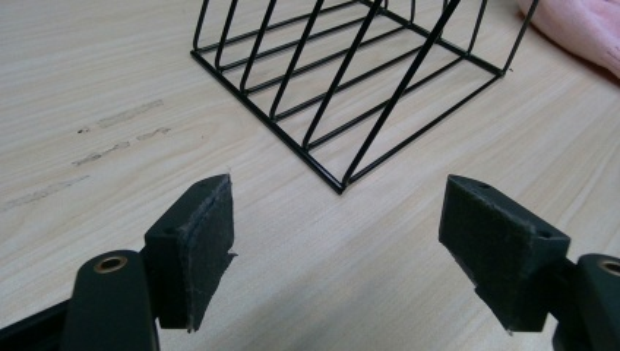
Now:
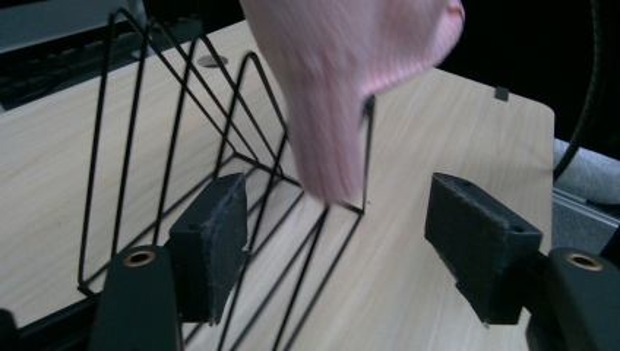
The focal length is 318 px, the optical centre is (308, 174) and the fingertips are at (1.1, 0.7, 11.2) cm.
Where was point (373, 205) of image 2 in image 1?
[515, 74]
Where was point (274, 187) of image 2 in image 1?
[398, 31]
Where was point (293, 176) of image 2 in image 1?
[426, 29]
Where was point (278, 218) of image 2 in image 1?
[394, 55]
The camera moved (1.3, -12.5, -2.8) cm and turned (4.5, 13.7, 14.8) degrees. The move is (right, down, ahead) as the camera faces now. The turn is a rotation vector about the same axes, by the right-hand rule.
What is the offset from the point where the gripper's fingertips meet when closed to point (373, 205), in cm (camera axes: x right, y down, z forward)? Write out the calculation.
In image 1: (515, 74)
Lens distortion: small
With the camera's turn undone = (515, 74) rotated by (-4.5, -13.7, -14.8) degrees = (393, 75)
Disparity in y = 75 - 205 = -130 px
Pixels from centre = 75 - 174 = -99 px
Depth = (focal length × move down - pixels from centre × move ahead) / disparity = (318 × (-12.5) - (-99) × (-2.8)) / (-130) = (-3975 - 277.2) / (-130) = -4252.2 / (-130) = 32.7 cm
Right of the camera = (x - centre x) × depth / focal length = (373 - 308) × 32.7 / 318 = 6.7 cm
Down from the camera = (y - centre y) × depth / focal length = (205 - 174) × 32.7 / 318 = 3.2 cm
From the fingertips = (right, down, depth) - fingertips = (6.7, 3.2, 32.7) - (1.1, 0.7, 11.2) = (5.6, 2.5, 21.5) cm
If I closed now, would that point be between the fingertips? no
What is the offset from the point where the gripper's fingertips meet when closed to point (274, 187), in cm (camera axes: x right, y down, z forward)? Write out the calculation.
In image 1: (398, 31)
Lens distortion: small
With the camera's turn undone = (398, 31) rotated by (-4.5, -13.7, -14.8) degrees = (285, 55)
Disparity in y = 55 - 187 = -132 px
Pixels from centre = 55 - 174 = -119 px
Depth = (focal length × move down - pixels from centre × move ahead) / disparity = (318 × (-12.5) - (-119) × (-2.8)) / (-132) = (-3975 - 333.2) / (-132) = -4308.2 / (-132) = 32.6 cm
Right of the camera = (x - centre x) × depth / focal length = (274 - 308) × 32.6 / 318 = -3.5 cm
Down from the camera = (y - centre y) × depth / focal length = (187 - 174) × 32.6 / 318 = 1.3 cm
From the fingertips = (right, down, depth) - fingertips = (-3.5, 1.3, 32.6) - (1.1, 0.7, 11.2) = (-4.6, 0.6, 21.4) cm
If I closed now, would that point be between the fingertips? no
